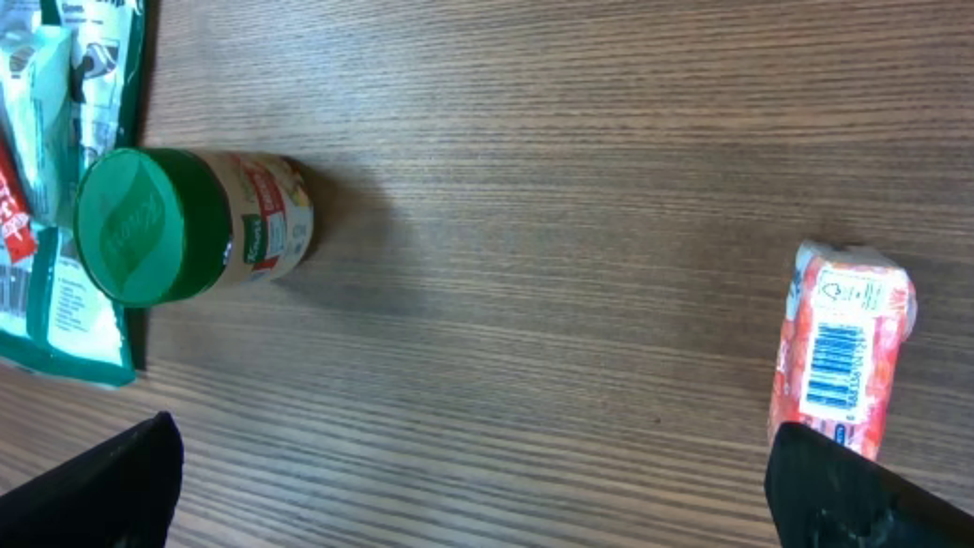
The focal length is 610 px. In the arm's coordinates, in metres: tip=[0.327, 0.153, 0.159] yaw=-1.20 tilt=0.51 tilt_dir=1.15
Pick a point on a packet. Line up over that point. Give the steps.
Packet: at (849, 306)
Where the gripper would land: (625, 285)
Error right in the picture ≈ 0.071 m
Error up in the picture ≈ 0.007 m, ignoring height (the point only appears below the landing spot because of the viewpoint)
Picture right, in the arm's axes = (cos(yaw), sin(yaw)) = (cos(-1.20), sin(-1.20)) = (0.362, -0.932)
Picture up, in the arm's axes = (-sin(yaw), cos(yaw)) = (0.932, 0.362)
Move = error right × picture right + error up × picture up = 0.071 × (0.362, -0.932) + 0.007 × (0.932, 0.362) = (0.032, -0.064) m
Goal = tip + move = (0.327, 0.153) + (0.032, -0.064) = (0.359, 0.089) m
Length of the move = √(0.032² + (-0.064)²) = 0.072 m
Lined up before moving (within 0.02 m)? 0.072 ≥ 0.02, so no
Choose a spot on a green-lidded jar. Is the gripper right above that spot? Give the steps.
Green-lidded jar: at (194, 218)
Where the gripper would land: (625, 285)
Error right in the picture ≈ -0.155 m
Error up in the picture ≈ 0.027 m
Picture right, in the arm's axes = (cos(yaw), sin(yaw)) = (cos(-1.20), sin(-1.20)) = (0.362, -0.932)
Picture up, in the arm's axes = (-sin(yaw), cos(yaw)) = (0.932, 0.362)
Move = error right × picture right + error up × picture up = -0.155 × (0.362, -0.932) + 0.027 × (0.932, 0.362) = (-0.031, 0.154) m
Goal = tip + move = (0.327, 0.153) + (-0.031, 0.154) = (0.296, 0.307) m
Length of the move = √((-0.031)² + 0.154²) = 0.157 m
Lined up (within 0.02 m)? 0.157 ≥ 0.02, so no
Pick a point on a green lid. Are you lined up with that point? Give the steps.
Green lid: at (152, 213)
Where the gripper would land: (625, 285)
Error right in the picture ≈ -0.172 m
Error up in the picture ≈ 0.029 m
Picture right, in the arm's axes = (cos(yaw), sin(yaw)) = (cos(-1.20), sin(-1.20)) = (0.362, -0.932)
Picture up, in the arm's axes = (-sin(yaw), cos(yaw)) = (0.932, 0.362)
Move = error right × picture right + error up × picture up = -0.172 × (0.362, -0.932) + 0.029 × (0.932, 0.362) = (-0.035, 0.171) m
Goal = tip + move = (0.327, 0.153) + (-0.035, 0.171) = (0.292, 0.324) m
Length of the move = √((-0.035)² + 0.171²) = 0.175 m
Lined up (within 0.02 m)? 0.175 ≥ 0.02, so no
